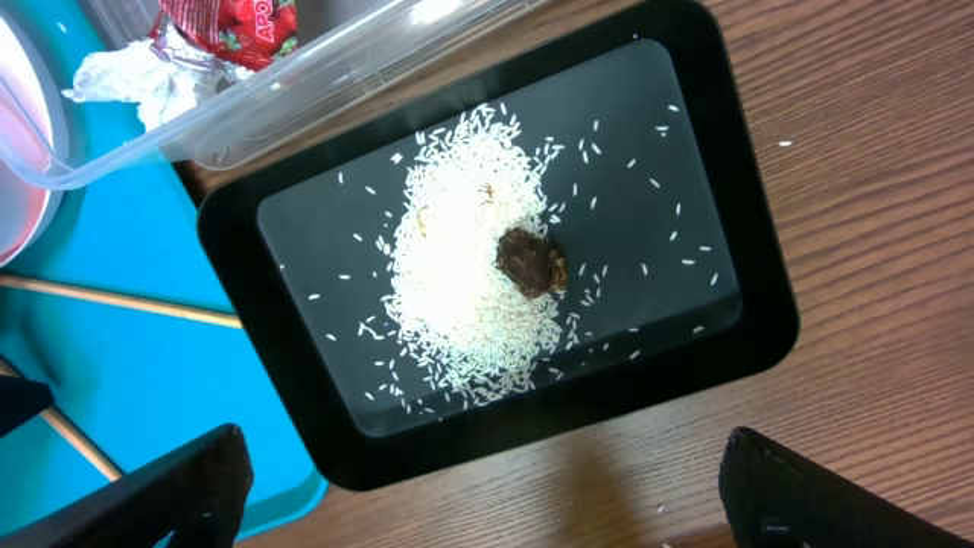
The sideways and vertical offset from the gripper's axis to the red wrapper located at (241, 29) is 0.11 m left and 0.08 m up.
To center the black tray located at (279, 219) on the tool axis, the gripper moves 0.12 m left and 0.02 m down.
